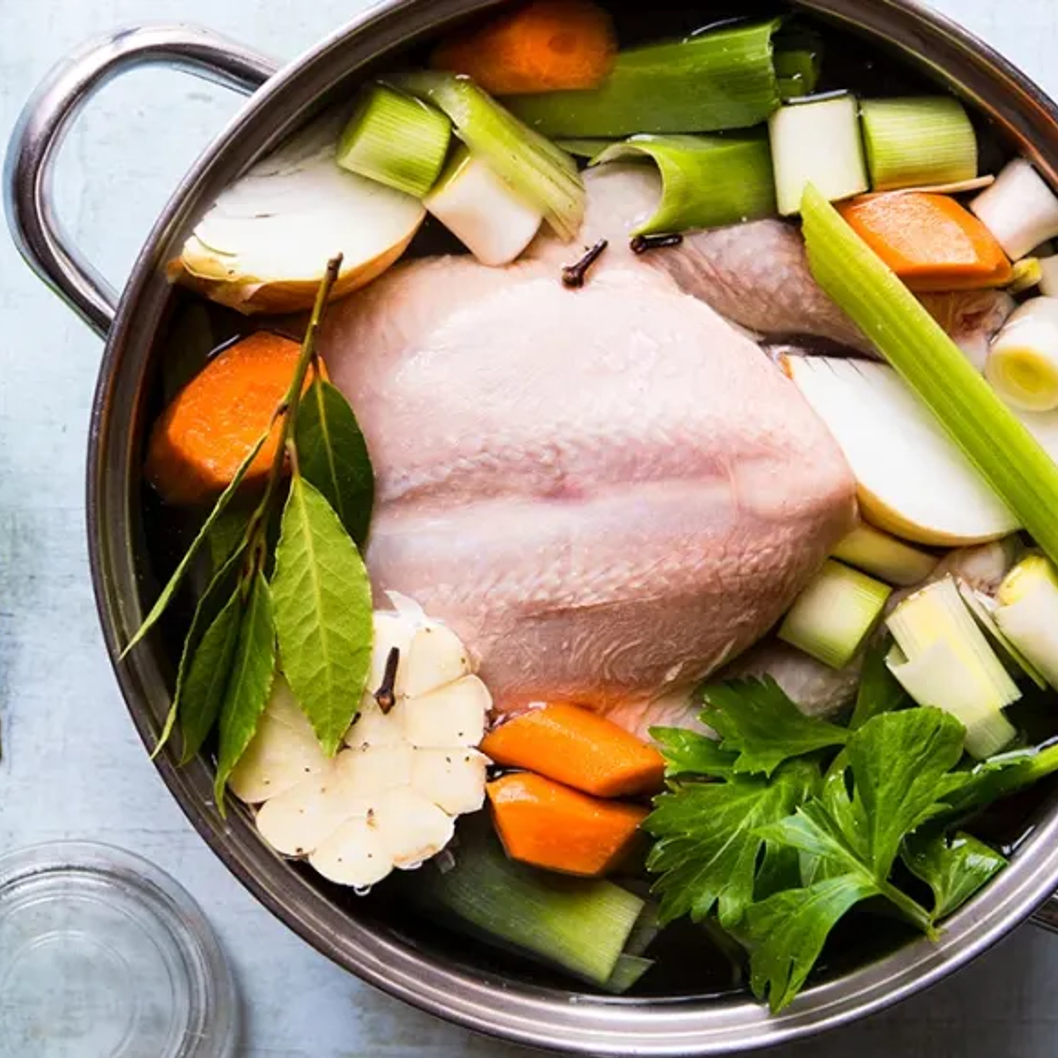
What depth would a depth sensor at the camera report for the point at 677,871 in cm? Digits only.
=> 64.7
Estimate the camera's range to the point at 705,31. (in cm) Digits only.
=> 67.4
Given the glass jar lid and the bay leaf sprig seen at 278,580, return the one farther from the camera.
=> glass jar lid
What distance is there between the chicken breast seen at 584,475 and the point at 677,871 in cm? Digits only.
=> 9.4
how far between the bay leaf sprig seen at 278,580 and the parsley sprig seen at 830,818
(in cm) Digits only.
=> 13.8
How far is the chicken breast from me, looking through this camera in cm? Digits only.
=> 65.4
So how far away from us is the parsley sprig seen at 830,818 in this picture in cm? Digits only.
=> 64.1
